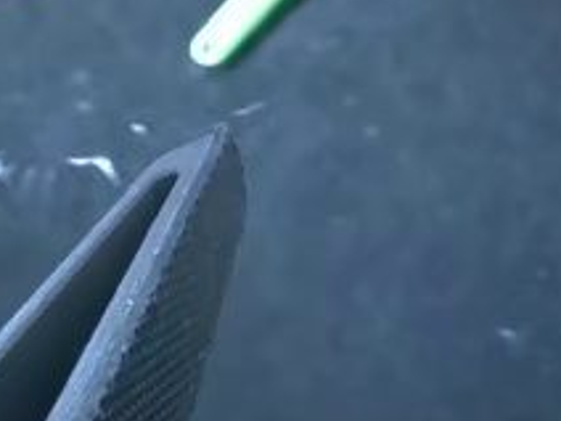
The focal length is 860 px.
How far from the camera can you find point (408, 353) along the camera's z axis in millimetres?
281

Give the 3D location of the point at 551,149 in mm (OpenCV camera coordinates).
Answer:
(92, -21, 282)

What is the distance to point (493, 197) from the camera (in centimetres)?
28.5

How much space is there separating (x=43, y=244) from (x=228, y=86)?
0.297ft

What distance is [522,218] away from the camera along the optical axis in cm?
27.9

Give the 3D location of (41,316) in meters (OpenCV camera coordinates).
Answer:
(-0.025, 0.012, 0.104)

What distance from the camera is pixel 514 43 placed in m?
0.301

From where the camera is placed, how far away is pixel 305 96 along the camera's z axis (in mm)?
328

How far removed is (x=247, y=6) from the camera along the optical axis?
1.122 ft

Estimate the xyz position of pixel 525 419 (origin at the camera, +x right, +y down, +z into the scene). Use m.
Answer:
(0.076, 0.065, 0.258)

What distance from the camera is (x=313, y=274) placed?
0.995 ft

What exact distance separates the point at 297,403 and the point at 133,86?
0.478 ft

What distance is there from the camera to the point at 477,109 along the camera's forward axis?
29.8 centimetres

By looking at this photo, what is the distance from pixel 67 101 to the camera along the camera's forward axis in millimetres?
369
